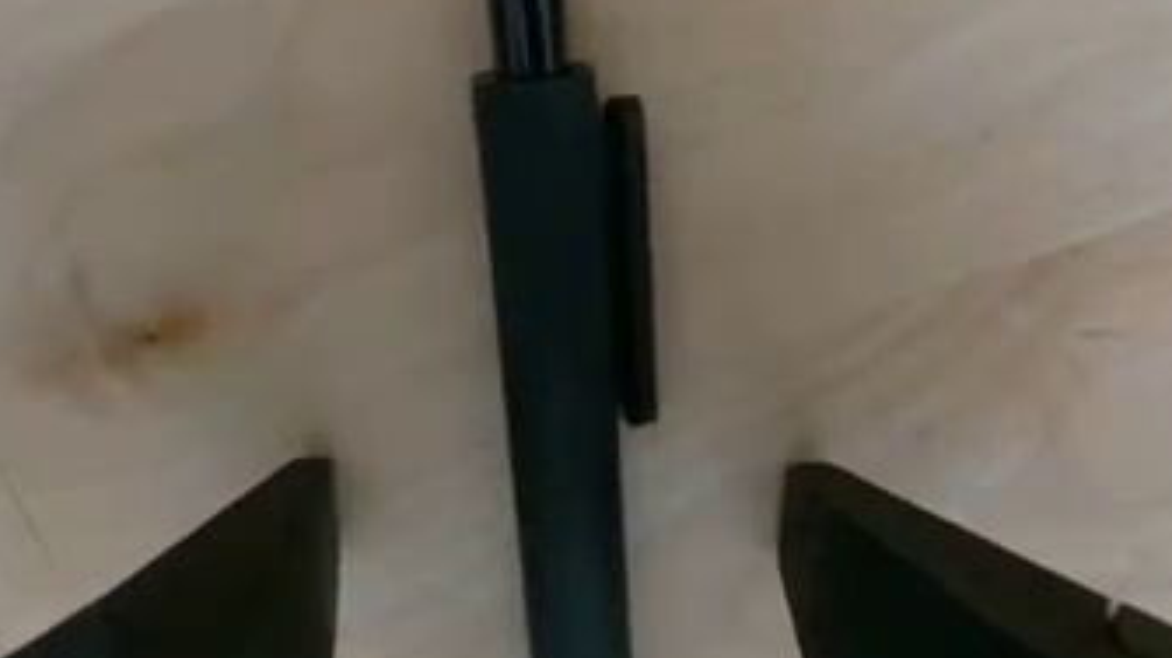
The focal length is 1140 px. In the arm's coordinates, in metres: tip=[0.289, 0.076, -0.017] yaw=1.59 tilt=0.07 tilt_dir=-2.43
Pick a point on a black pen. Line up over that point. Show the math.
Black pen: pixel (554, 376)
Going straight down, the gripper lands at: (557, 502)
Offset right in the image ≈ -0.001 m
Offset up in the image ≈ 0.016 m
Image right, in the arm's axes = (cos(yaw), sin(yaw)) = (cos(1.59), sin(1.59)) = (-0.019, 1.000)
Image up, in the arm's axes = (-sin(yaw), cos(yaw)) = (-1.000, -0.019)
Move = offset right × image right + offset up × image up = -0.001 × (-0.019, 1.000) + 0.016 × (-1.000, -0.019) = (-0.016, -0.001) m
Target = tip + move = (0.289, 0.076) + (-0.016, -0.001) = (0.273, 0.075) m
Distance to move = √((-0.016)² + (-0.001)²) = 0.016 m
Already lined up (within 0.02 m)? 0.016 < 0.02, so yes
